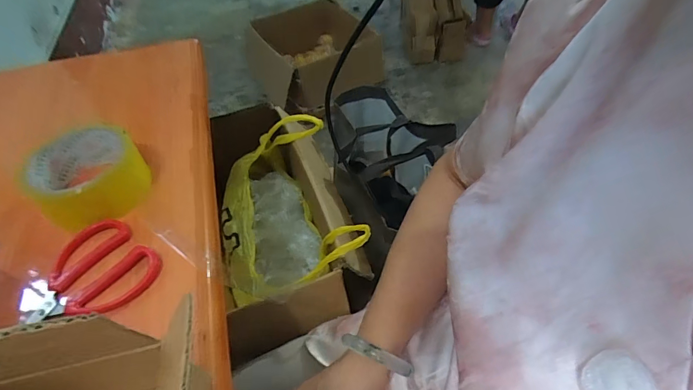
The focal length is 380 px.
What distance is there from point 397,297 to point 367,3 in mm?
2059

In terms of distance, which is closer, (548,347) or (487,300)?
(548,347)

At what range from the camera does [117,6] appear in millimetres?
2086

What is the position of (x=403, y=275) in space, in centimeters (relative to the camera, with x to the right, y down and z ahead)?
(5.4, 7.6, 36.1)

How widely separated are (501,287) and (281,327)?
1.096 ft

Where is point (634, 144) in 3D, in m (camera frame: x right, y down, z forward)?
(0.131, -0.023, 0.175)

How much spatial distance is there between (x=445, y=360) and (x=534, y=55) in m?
0.269

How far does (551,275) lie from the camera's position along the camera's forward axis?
20.2 centimetres

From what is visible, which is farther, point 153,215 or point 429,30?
point 429,30

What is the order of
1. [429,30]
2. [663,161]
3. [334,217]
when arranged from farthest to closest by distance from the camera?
1. [429,30]
2. [334,217]
3. [663,161]

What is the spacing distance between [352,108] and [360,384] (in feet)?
1.761

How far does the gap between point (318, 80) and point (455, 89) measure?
22.85 inches

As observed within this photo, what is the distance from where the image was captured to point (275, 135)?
2.155 ft

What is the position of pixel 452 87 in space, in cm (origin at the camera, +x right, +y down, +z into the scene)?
(43.0, -43.6, 154.8)

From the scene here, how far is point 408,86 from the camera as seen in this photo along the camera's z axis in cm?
154.5

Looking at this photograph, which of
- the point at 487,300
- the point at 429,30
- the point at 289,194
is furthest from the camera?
the point at 429,30

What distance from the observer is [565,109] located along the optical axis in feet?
0.655

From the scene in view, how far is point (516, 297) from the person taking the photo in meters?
0.211

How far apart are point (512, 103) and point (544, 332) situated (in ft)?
0.460

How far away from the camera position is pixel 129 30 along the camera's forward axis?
6.888ft

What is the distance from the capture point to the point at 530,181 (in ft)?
0.730

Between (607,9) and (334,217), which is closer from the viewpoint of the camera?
(607,9)

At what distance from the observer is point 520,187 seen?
22.4cm
